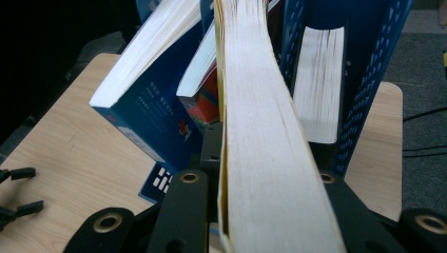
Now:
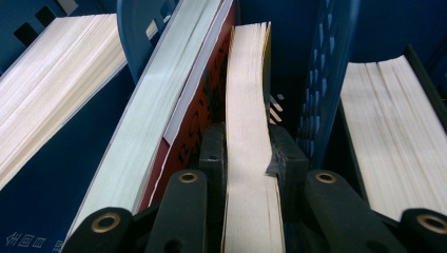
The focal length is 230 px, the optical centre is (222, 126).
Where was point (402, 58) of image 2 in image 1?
[342, 28]
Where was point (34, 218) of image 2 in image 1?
[158, 79]
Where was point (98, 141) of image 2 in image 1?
[183, 56]
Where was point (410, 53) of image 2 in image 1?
[346, 25]
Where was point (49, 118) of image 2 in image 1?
[168, 39]
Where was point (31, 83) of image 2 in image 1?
[158, 26]
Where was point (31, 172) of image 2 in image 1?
[162, 58]
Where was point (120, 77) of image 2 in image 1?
[196, 26]
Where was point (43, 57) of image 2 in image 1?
[161, 15]
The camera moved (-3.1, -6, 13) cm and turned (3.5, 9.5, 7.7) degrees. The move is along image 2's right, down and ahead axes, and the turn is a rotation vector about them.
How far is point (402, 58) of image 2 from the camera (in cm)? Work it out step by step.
In image 1: (342, 28)
Lens distortion: small
With the camera's turn undone = (342, 28) rotated by (-3.5, -9.5, -7.7) degrees = (283, 38)
Parallax in x = 283 − 402 = -119 px
Pixels from centre = 283 − 222 = 61 px
Depth = (focal length × move right − pixels from centre × move ahead) ÷ parallax = (230 × (-3.1) − 61 × 13) ÷ (-119) = (-713 − 793) ÷ (-119) = -1506 ÷ (-119) = 12.7 cm
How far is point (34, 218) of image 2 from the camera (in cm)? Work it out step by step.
In image 1: (158, 79)
Lens distortion: small
With the camera's turn undone = (158, 79) rotated by (-3.5, -9.5, -7.7) degrees = (110, 103)
Parallax in y = 103 − 218 = -115 px
Pixels from centre = 103 − 126 = -23 px
Depth = (focal length × move down − pixels from centre × move ahead) ÷ parallax = (230 × (-6) − (-23) × 13) ÷ (-115) = (-1380 − (-299)) ÷ (-115) = -1081 ÷ (-115) = 9.4 cm
